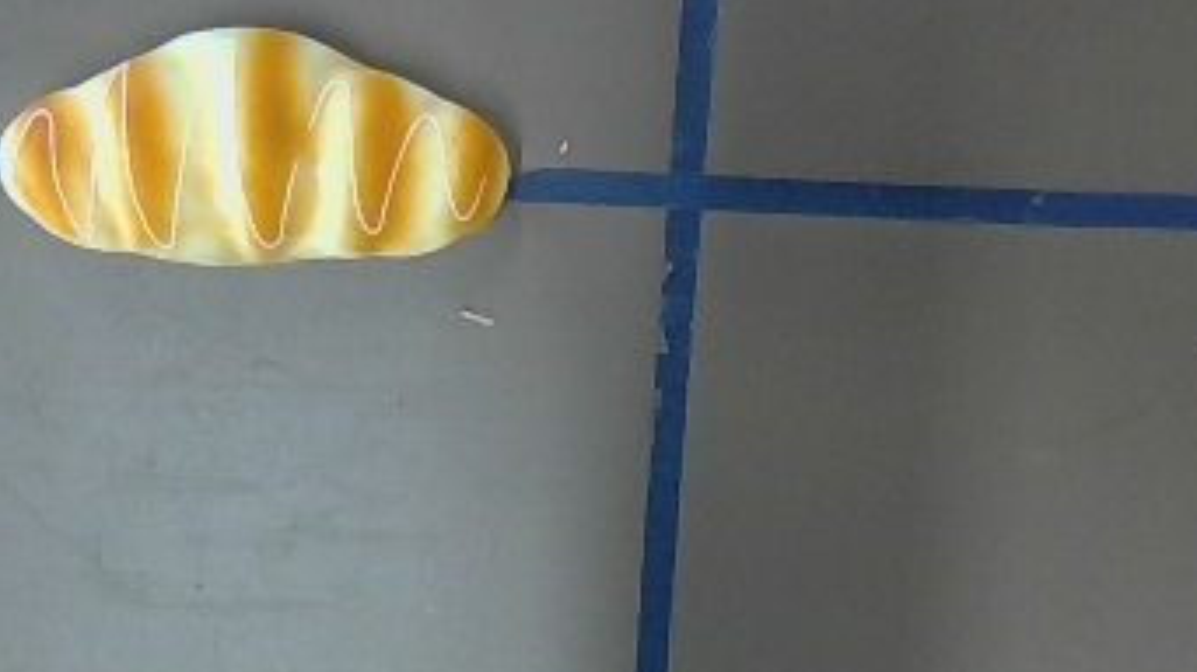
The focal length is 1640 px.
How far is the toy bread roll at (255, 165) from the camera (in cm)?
41.9
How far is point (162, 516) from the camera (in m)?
0.480
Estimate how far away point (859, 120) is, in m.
0.453
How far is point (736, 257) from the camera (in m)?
0.462
